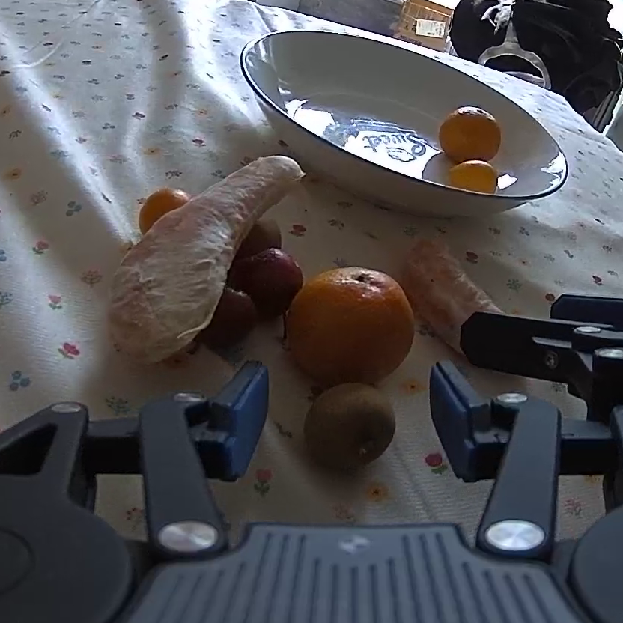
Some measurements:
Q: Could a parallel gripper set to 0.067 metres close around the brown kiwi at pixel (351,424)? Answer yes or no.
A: yes
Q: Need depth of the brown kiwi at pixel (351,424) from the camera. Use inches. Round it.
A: The brown kiwi at pixel (351,424) sits about 6 inches away.
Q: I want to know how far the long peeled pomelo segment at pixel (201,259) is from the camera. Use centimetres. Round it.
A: I'd estimate 17 centimetres.
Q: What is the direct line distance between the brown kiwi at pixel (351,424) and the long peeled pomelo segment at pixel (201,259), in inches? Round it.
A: My estimate is 3 inches.
